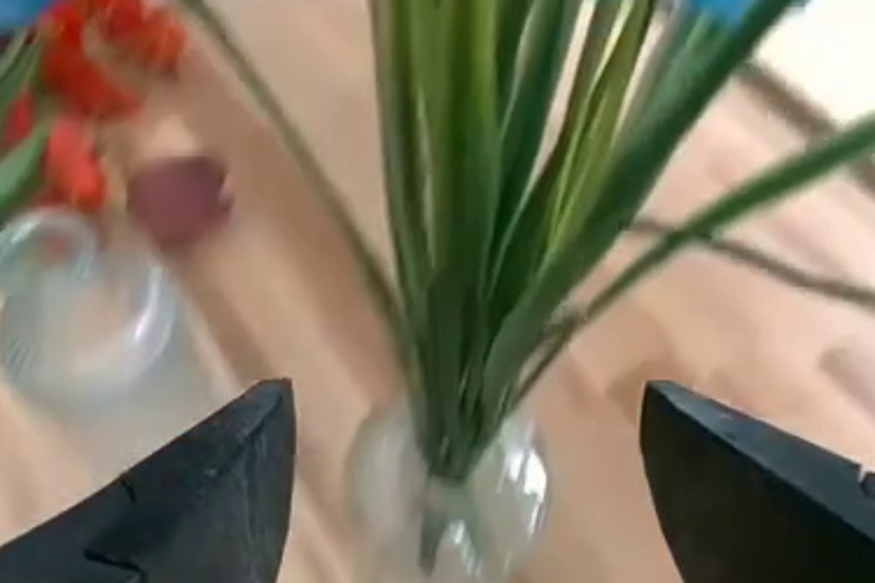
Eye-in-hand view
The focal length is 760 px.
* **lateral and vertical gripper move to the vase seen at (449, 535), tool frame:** 0.1 inches left and 2.6 inches down
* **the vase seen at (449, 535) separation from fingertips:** 3.3 inches
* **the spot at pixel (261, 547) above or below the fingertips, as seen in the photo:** below
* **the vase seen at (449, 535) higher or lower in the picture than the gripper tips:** lower
